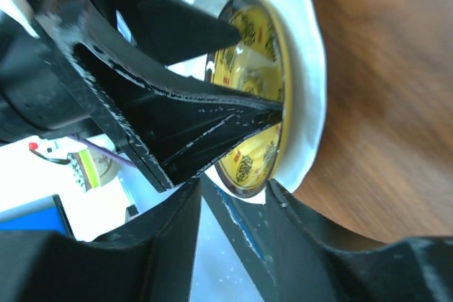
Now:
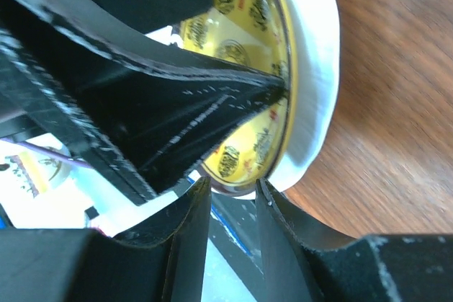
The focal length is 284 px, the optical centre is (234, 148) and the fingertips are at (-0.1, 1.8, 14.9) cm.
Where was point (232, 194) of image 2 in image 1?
[242, 197]
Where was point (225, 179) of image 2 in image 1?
[239, 183]
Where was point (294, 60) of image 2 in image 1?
[290, 88]
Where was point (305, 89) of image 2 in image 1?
[300, 111]
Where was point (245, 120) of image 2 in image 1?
[251, 135]
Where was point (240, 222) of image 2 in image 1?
[257, 228]
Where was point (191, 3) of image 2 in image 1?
[221, 38]
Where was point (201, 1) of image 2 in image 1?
[229, 37]
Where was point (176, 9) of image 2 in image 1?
[209, 42]
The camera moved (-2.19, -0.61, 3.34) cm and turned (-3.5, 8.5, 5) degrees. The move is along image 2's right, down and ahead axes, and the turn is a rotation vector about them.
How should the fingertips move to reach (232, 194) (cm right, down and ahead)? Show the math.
Same point in image 1: (242, 197)
Lens distortion: small
Without the rotation = (242, 197) rotated by (3.5, -8.5, -5) degrees = (203, 180)
Shift in x = 203 − 232 = -29 px
Pixels from centre = 203 − 234 = -31 px
Depth = (focal length × move right − pixels from centre × move ahead) ÷ shift = (284 × (-2.19) − (-31) × 3.34) ÷ (-29) = (-621.96 − (-103.54)) ÷ (-29) = -518.42 ÷ (-29) = 17.9 cm
Right of the camera = (x − centre x) × depth ÷ focal length = (232 − 234) × 17.9 ÷ 284 = -0.1 cm
Down from the camera = (y − centre y) × depth ÷ focal length = (194 − 148) × 17.9 ÷ 284 = 2.9 cm
From the fingertips = (right, down, depth) − fingertips = (-0.1, 2.9, 17.9) − (-0.1, 1.8, 14.9) = (0.0, 1.1, 3.0) cm
Would the fingertips close on that exact spot? no
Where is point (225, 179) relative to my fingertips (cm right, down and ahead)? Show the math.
Same point in image 1: (239, 183)
Lens distortion: small
Without the rotation = (239, 183) rotated by (3.5, -8.5, -5) degrees = (199, 167)
Shift in x = 199 − 225 = -26 px
Pixels from centre = 199 − 234 = -35 px
Depth = (focal length × move right − pixels from centre × move ahead) ÷ shift = (284 × (-2.19) − (-35) × 3.34) ÷ (-26) = (-621.96 − (-116.9)) ÷ (-26) = -505.06 ÷ (-26) = 19.4 cm
Right of the camera = (x − centre x) × depth ÷ focal length = (225 − 234) × 19.4 ÷ 284 = -0.6 cm
Down from the camera = (y − centre y) × depth ÷ focal length = (179 − 148) × 19.4 ÷ 284 = 2.1 cm
From the fingertips = (right, down, depth) − fingertips = (-0.6, 2.1, 19.4) − (-0.1, 1.8, 14.9) = (-0.5, 0.3, 4.5) cm
Would the fingertips close on that exact spot? no
